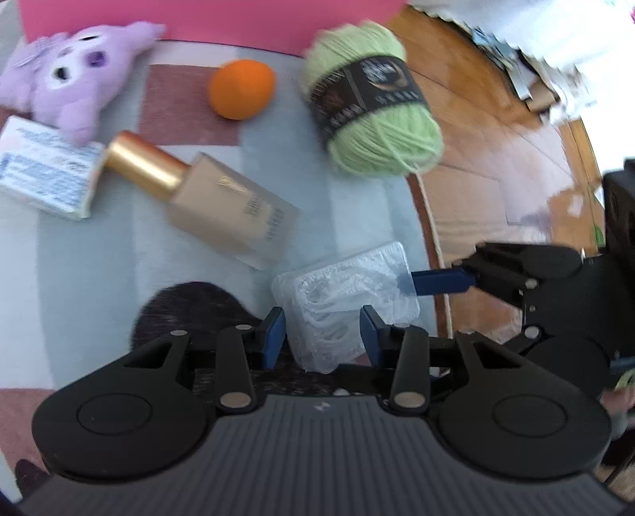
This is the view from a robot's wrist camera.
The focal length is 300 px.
Prompt: Guess how far the orange sponge seen at (241, 89) is from the lens.
A) 3.8 inches
B) 6.1 inches
Response: B

Prompt: Guess how far the foundation bottle seen at (210, 194) is from the lens.
A) 25.6 inches
B) 5.4 inches
C) 15.2 inches
D) 9.0 inches
Response: B

Prompt: Guess how far the green yarn ball seen at (373, 99) is from the lens.
A) 6.4 inches
B) 3.3 inches
Response: A

Prompt: Guess how far the dark fluffy brush seen at (186, 313) is from the lens.
A) 3.7 inches
B) 5.9 inches
C) 2.4 inches
Response: B

Prompt: Guess how far pixel (87, 174) is from the lens.
A) 4.4 inches
B) 7.6 inches
Response: A

Prompt: Guess how far pixel (160, 96) is from the lens.
A) 6.2 inches
B) 9.8 inches
Response: A

Prompt: Give an estimate of the distance between the foundation bottle seen at (210, 194) and the green yarn ball seen at (373, 99).
A) 2.4 inches
B) 7.7 inches
C) 4.3 inches
Response: C

